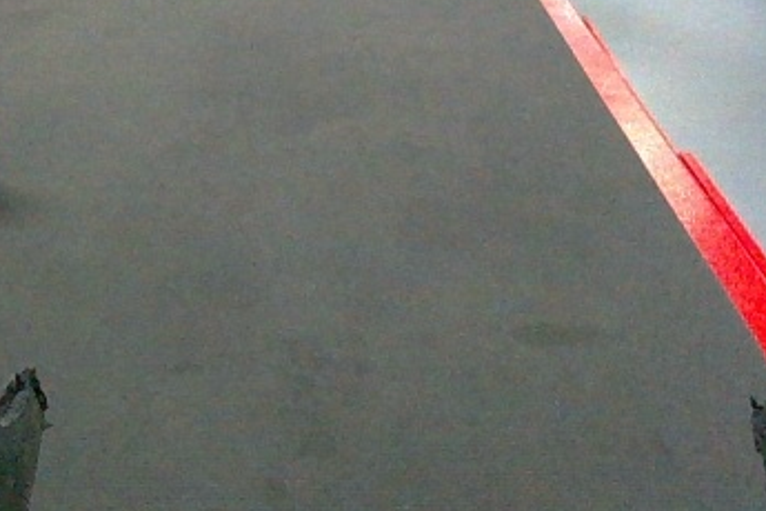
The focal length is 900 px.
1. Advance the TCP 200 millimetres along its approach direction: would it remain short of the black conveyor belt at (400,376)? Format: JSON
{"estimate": true}
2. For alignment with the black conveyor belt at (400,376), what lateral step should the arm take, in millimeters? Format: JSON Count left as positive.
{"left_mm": -27}
